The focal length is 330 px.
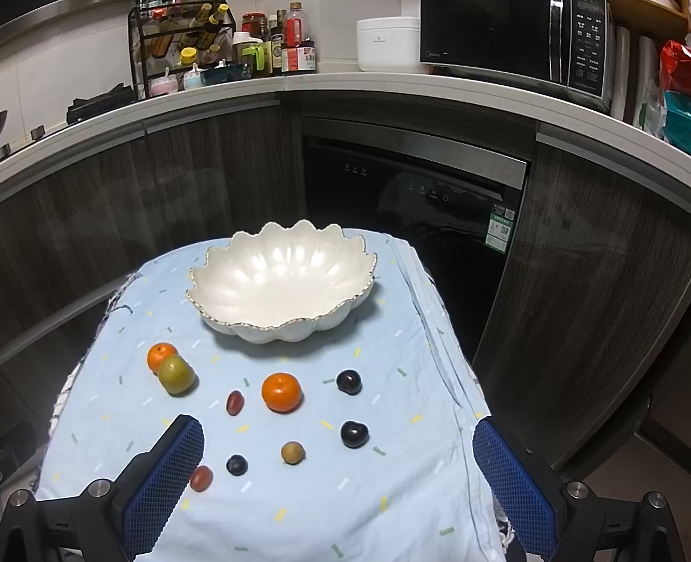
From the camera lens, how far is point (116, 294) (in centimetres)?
53.5

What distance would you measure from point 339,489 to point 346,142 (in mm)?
700

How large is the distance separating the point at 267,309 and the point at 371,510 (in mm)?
330

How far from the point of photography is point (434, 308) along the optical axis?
49.3cm

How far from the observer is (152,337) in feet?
1.483

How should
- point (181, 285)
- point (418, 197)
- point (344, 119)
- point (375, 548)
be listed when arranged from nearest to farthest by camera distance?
point (375, 548) → point (181, 285) → point (418, 197) → point (344, 119)

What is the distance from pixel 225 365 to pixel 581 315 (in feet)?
1.875

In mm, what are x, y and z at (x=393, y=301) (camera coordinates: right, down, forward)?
(74, 31, 514)

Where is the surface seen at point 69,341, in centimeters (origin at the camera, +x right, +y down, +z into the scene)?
(-69.4, 12.8, 62.0)

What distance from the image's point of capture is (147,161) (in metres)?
0.624

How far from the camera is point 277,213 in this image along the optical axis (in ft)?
3.121

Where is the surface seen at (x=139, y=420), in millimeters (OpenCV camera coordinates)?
(-254, 165, 329)

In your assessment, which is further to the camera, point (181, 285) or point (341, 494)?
point (181, 285)

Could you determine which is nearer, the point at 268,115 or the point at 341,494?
the point at 341,494

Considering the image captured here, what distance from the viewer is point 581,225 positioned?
1.385 feet

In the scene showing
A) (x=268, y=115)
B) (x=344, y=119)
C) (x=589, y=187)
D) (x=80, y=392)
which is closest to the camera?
(x=80, y=392)

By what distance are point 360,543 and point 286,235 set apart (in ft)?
1.645

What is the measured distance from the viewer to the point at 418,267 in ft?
1.900

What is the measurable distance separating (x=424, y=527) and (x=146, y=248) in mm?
793

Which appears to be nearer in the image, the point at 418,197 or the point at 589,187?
the point at 589,187

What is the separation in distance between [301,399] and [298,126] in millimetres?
730

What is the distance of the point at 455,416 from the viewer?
13.14 inches

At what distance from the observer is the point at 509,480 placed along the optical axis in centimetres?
7.4
